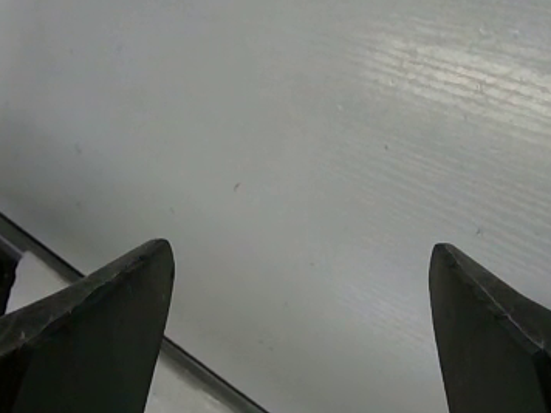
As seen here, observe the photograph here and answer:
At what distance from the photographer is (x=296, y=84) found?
0.321 meters

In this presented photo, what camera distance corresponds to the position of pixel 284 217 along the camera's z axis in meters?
0.327

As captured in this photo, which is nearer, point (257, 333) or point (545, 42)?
point (545, 42)

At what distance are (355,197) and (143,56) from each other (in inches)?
7.57

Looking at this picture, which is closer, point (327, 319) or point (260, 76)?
point (327, 319)

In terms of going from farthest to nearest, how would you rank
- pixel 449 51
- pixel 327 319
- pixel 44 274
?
1. pixel 44 274
2. pixel 327 319
3. pixel 449 51

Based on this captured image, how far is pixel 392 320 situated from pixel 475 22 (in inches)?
5.54

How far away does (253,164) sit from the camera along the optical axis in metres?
0.342

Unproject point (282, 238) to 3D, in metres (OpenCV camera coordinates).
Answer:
(0.004, 0.017, 0.328)

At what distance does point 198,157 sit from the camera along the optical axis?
0.371 meters

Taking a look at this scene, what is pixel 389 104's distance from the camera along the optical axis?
28.4 cm

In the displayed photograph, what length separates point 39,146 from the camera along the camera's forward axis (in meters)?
0.492

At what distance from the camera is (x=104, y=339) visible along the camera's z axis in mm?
109

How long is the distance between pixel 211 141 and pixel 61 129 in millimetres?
166

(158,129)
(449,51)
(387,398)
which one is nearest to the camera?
(449,51)

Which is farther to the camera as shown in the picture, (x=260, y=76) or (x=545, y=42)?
(x=260, y=76)

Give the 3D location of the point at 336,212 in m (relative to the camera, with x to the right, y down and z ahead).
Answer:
(0.031, 0.003, 0.304)

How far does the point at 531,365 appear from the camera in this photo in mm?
75

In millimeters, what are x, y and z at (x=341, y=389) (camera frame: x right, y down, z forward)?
(33, 91, 305)

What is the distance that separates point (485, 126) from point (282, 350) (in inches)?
6.29

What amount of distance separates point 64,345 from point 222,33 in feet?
0.959

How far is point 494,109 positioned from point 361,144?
6.8cm

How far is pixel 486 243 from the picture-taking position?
0.832ft
